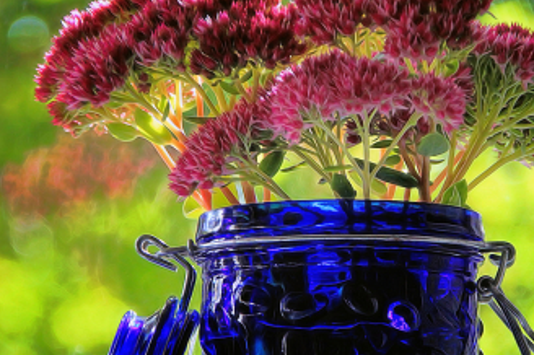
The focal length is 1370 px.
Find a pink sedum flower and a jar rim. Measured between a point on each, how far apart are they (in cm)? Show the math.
Pink sedum flower: pixel (358, 95), depth ≈ 45.0 cm
Jar rim: pixel (339, 219), depth ≈ 47.6 cm
Offset across the image ≈ 4.1 cm
Depth offset = 47.6 - 45.0 = 2.6 cm
Distance = sqrt(offset across the image^2 + depth offset^2) = sqrt(4.1^2 + 2.6^2) = 4.9 cm
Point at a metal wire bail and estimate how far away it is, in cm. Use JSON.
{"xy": [485, 284], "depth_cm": 52.2}
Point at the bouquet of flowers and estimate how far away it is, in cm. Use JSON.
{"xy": [319, 82], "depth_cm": 45.6}
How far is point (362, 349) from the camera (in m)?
0.476
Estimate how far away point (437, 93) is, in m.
0.457
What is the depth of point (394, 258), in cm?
48.3
